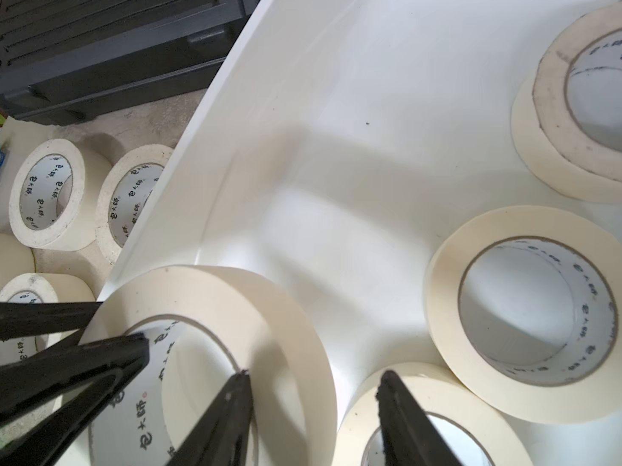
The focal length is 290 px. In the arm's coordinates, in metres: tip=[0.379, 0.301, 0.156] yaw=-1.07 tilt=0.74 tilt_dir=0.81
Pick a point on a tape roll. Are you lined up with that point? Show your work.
Tape roll: pixel (541, 299)
Going straight down, the gripper lands at: (313, 389)
Offset right in the picture ≈ 0.125 m
Offset up in the picture ≈ 0.027 m
Picture right, in the arm's axes = (cos(yaw), sin(yaw)) = (cos(-1.07), sin(-1.07)) = (0.480, -0.877)
Picture up, in the arm's axes = (-sin(yaw), cos(yaw)) = (0.877, 0.480)
Move = offset right × picture right + offset up × picture up = 0.125 × (0.480, -0.877) + 0.027 × (0.877, 0.480) = (0.084, -0.097) m
Goal = tip + move = (0.379, 0.301) + (0.084, -0.097) = (0.463, 0.204) m
Distance to move = √(0.084² + (-0.097)²) = 0.128 m
Lined up (within 0.02 m)? 0.128 ≥ 0.02, so no
